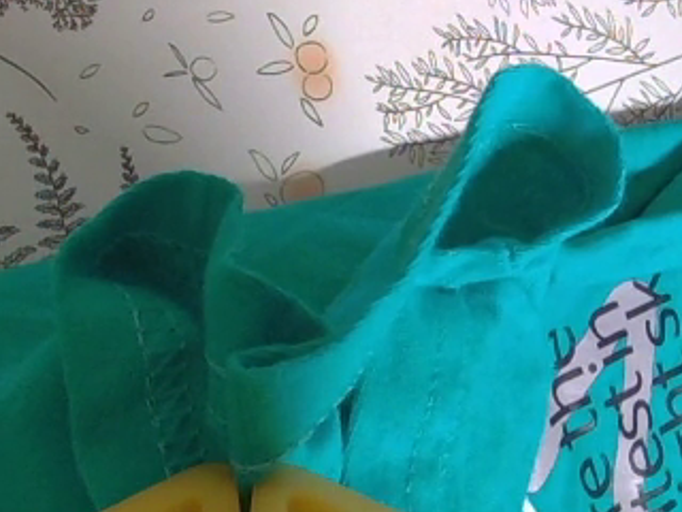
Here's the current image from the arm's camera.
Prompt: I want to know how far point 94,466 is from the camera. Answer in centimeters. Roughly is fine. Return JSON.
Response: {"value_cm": 10}

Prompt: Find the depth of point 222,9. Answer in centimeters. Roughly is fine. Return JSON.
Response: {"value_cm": 21}

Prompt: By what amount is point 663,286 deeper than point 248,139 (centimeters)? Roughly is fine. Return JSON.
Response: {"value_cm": 6}

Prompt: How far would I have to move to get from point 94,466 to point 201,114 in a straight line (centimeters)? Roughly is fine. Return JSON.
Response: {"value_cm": 12}

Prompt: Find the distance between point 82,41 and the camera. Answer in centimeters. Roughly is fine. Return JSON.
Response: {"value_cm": 20}

